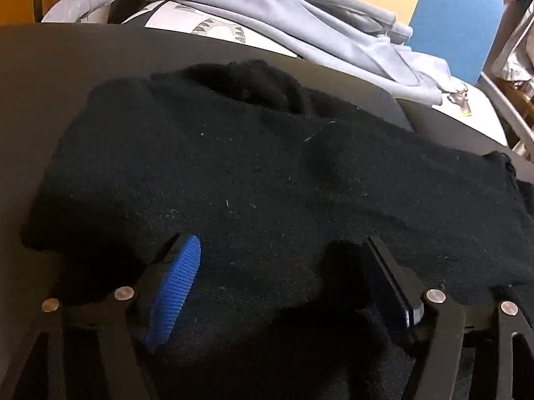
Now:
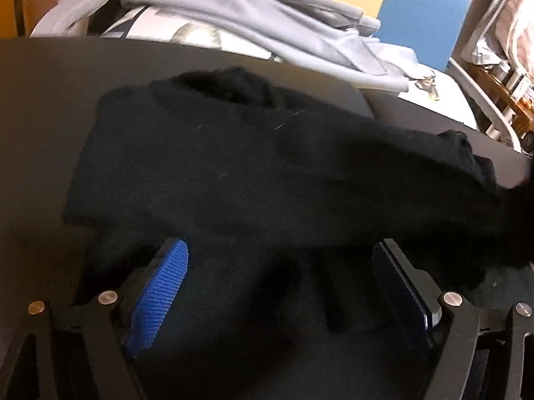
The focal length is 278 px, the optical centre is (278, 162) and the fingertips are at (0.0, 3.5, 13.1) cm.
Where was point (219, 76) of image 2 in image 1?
[234, 69]
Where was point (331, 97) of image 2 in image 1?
[367, 106]
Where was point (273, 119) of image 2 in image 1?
[303, 127]
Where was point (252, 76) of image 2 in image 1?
[274, 70]
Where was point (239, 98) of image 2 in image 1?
[259, 99]
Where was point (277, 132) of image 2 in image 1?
[309, 142]
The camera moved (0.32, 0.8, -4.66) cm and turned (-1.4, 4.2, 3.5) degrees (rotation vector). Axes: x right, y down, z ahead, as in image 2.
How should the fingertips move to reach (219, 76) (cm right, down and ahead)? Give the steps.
In image 1: (234, 69)
Lens distortion: too large to triangulate
Estimated depth ≈ 22.7 cm
Right of the camera ≈ -5.1 cm
Down from the camera ≈ -7.4 cm
From the fingertips = (right, down, depth) - fingertips = (-5.1, -7.4, 22.7) - (0.0, 3.5, 13.1) = (-5.1, -10.9, 9.6) cm
Would closing now pinch that exact spot? no
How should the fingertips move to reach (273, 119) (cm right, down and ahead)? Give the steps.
In image 1: (303, 127)
Lens distortion: small
With the camera's turn undone = (303, 127) rotated by (1.4, -4.2, -3.5) degrees = (280, 119)
Disparity in x = 280 - 273 = 7 px, too small to triangulate
Estimated depth ≈ 20.8 cm
Right of the camera = (x - centre x) · depth / focal length = (273 - 278) · 20.8 / 278 = -0.4 cm
Down from the camera = (y - centre y) · depth / focal length = (119 - 162) · 20.8 / 278 = -3.2 cm
From the fingertips = (right, down, depth) - fingertips = (-0.4, -3.2, 20.8) - (0.0, 3.5, 13.1) = (-0.4, -6.7, 7.7) cm
Would closing now pinch that exact spot? no
